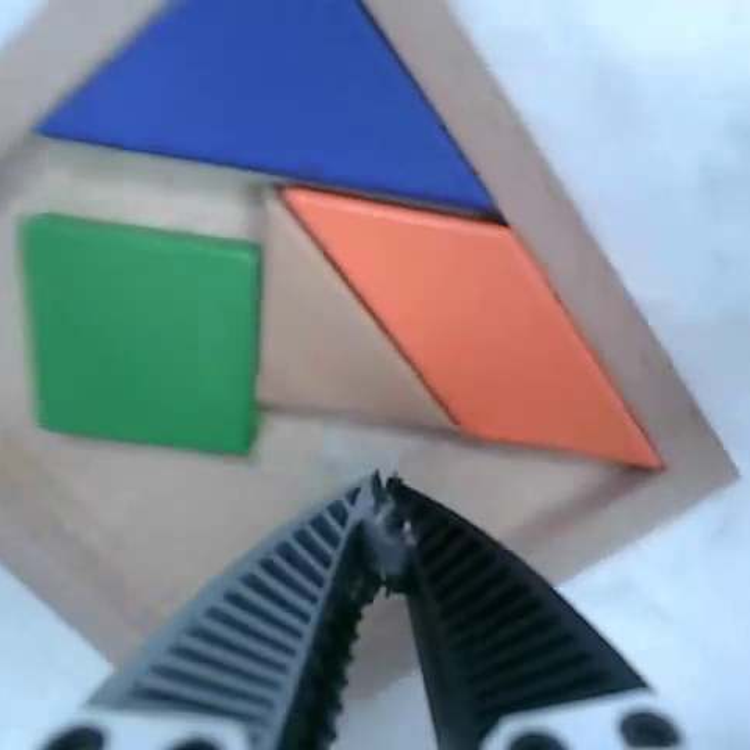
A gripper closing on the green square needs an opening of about 3.7 cm.
